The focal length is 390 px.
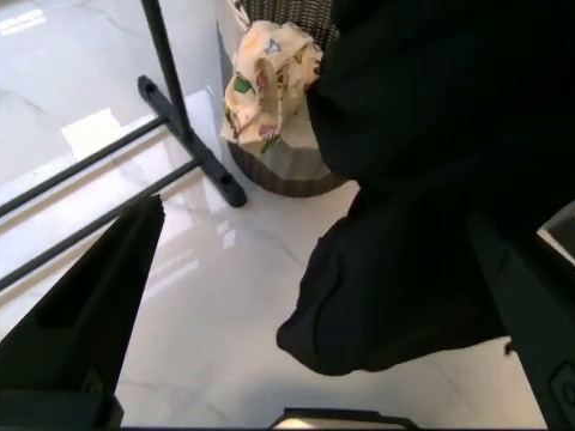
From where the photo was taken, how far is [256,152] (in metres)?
0.48

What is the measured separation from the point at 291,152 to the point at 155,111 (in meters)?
0.47

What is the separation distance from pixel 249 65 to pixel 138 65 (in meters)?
0.71

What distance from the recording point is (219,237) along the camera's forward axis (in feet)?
2.62

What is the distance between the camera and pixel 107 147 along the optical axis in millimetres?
830

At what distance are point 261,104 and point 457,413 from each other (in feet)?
2.17

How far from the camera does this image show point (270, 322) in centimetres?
73.8

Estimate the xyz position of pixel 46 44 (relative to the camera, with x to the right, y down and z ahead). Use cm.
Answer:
(-60.5, -42.8, 95.9)

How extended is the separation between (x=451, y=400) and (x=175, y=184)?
68.9cm

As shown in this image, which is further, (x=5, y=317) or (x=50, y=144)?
(x=50, y=144)

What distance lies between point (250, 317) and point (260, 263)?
0.11 m

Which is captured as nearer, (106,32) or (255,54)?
(255,54)

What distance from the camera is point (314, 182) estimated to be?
768 mm

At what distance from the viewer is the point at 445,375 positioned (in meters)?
0.74

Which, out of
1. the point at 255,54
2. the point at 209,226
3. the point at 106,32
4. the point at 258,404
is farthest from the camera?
the point at 106,32

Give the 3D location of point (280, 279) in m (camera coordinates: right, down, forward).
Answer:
(-0.013, 0.128, 0.777)

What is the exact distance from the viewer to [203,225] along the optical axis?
805mm

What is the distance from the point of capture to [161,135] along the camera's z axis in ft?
2.89

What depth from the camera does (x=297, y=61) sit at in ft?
1.28

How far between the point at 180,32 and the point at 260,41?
0.75m

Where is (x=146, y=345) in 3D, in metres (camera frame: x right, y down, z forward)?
(-0.254, 0.235, 0.696)

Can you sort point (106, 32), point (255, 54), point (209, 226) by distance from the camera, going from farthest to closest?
point (106, 32)
point (209, 226)
point (255, 54)

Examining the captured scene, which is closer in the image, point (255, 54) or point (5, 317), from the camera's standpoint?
point (255, 54)
